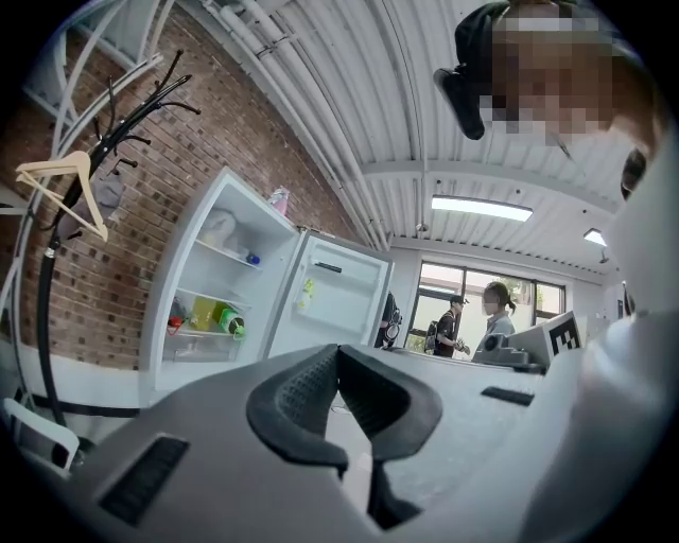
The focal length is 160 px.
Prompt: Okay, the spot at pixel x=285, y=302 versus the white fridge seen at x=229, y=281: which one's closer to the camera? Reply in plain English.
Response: In this photo, of the spot at pixel x=285, y=302 and the white fridge seen at x=229, y=281, the one closer to the camera is the spot at pixel x=285, y=302.

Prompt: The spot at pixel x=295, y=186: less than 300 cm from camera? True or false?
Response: True

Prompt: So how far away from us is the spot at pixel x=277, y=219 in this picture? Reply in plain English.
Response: The spot at pixel x=277, y=219 appears at a camera distance of 68.5 cm.

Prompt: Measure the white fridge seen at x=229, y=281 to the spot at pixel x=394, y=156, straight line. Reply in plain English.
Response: The direct distance between the white fridge seen at x=229, y=281 and the spot at pixel x=394, y=156 works out to 200.5 cm.

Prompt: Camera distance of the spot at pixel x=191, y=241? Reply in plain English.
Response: Measured from the camera, the spot at pixel x=191, y=241 is 39.6 cm away.

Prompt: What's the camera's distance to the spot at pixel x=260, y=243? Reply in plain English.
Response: The spot at pixel x=260, y=243 is at a depth of 90.4 cm.

